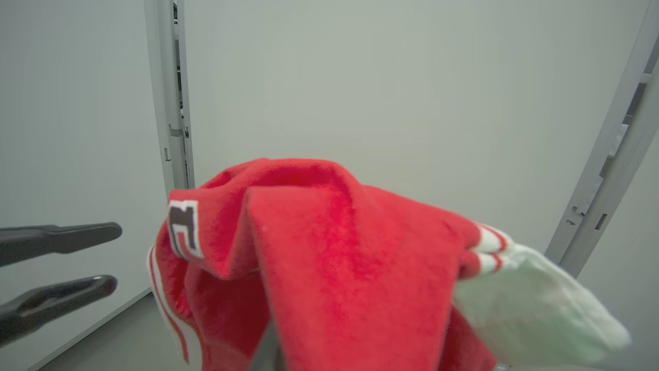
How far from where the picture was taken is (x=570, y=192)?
461 mm

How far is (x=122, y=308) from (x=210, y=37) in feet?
2.278

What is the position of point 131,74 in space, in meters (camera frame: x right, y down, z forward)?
(-0.421, -0.234, 0.521)

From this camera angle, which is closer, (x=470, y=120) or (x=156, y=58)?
(x=470, y=120)

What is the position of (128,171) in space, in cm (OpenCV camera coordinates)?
(-44.9, -2.9, 55.2)

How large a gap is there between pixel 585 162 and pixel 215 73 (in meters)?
0.805

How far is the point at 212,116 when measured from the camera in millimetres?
673

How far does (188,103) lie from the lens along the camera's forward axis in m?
0.683

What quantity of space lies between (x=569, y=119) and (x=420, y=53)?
0.941 feet

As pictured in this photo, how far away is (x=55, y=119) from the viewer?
41.9 centimetres

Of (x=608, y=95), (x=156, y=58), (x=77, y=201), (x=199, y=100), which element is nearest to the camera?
(x=608, y=95)

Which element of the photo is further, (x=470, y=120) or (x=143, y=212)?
(x=143, y=212)

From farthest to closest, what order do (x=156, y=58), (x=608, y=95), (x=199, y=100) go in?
(x=199, y=100), (x=156, y=58), (x=608, y=95)

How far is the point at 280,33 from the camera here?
1.758 ft

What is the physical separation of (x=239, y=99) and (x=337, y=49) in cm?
27.6

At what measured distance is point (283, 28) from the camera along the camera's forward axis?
53.0cm

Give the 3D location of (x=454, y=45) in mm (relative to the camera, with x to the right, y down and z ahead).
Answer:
(228, -254, 454)

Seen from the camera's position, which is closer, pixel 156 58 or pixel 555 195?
pixel 555 195

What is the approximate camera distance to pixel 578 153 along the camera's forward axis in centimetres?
44.0

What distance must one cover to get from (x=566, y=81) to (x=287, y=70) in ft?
1.733

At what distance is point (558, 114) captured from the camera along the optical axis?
435mm

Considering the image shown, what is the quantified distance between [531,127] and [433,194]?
213 millimetres

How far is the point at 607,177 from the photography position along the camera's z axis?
435mm
